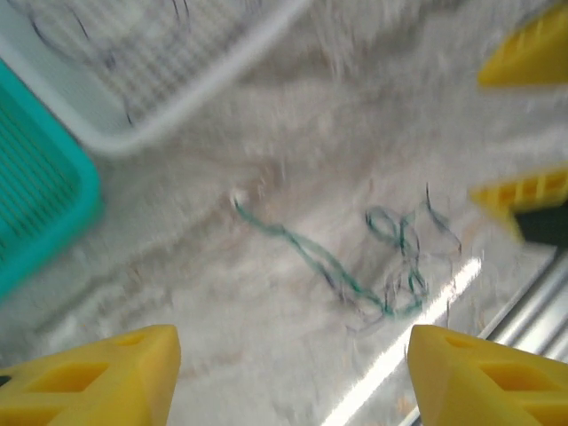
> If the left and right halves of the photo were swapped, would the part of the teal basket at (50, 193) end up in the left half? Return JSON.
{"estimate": "no"}
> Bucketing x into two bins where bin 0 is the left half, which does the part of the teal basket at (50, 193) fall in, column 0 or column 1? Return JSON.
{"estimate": "column 0"}
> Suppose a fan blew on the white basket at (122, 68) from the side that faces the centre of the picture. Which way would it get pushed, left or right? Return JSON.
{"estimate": "left"}
